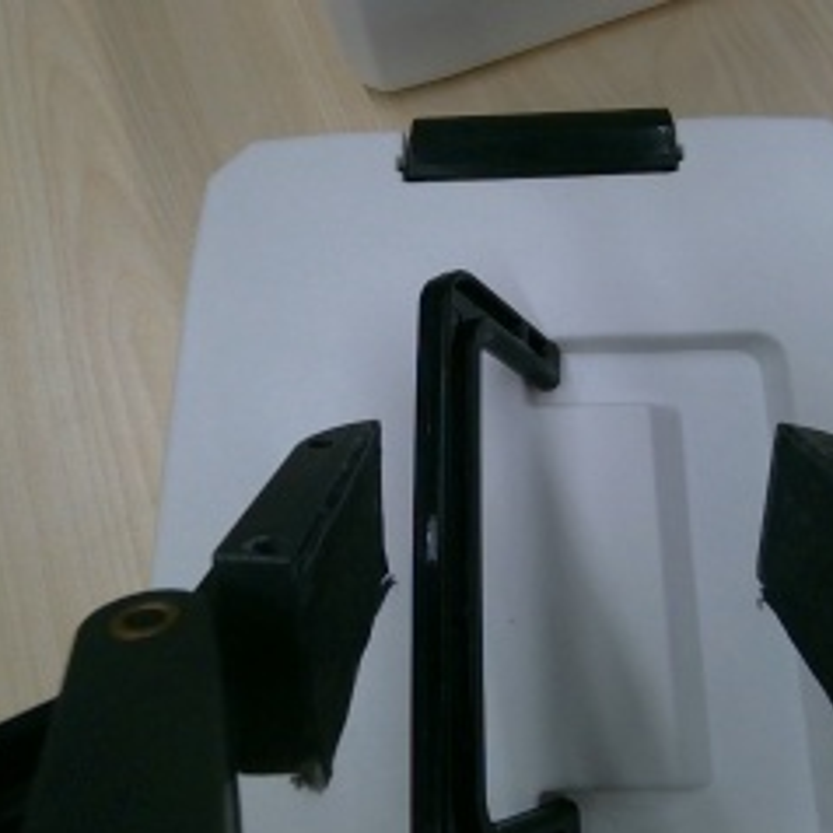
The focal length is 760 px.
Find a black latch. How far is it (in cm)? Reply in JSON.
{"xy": [540, 145], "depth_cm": 19.1}
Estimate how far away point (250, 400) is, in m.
0.176
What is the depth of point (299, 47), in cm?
24.1
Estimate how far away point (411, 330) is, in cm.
17.9
